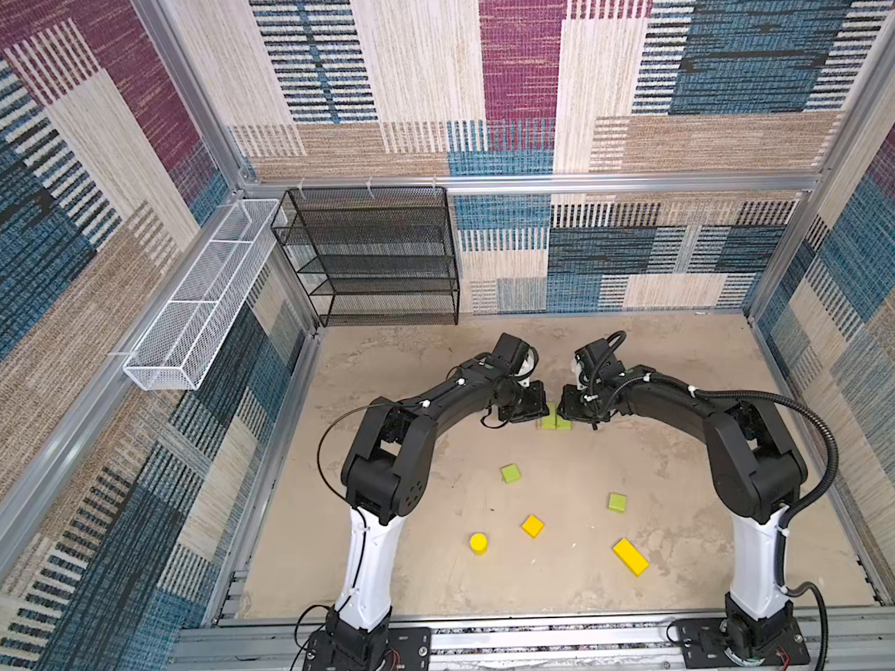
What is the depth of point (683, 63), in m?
0.800
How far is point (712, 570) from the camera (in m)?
0.828
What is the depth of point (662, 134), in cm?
90.1
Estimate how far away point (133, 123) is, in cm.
69.4
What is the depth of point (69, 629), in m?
0.585
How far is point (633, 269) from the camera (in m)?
1.167
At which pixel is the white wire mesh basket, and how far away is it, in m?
(188, 325), 0.753 m
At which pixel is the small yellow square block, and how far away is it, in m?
(533, 526), 0.872 m
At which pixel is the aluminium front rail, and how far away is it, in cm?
(883, 662), 73.9 cm
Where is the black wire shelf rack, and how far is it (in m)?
(363, 258), 1.126 m
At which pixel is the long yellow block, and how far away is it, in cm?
(624, 550), 84.6 cm
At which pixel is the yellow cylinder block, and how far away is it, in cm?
(480, 544), 83.2 cm
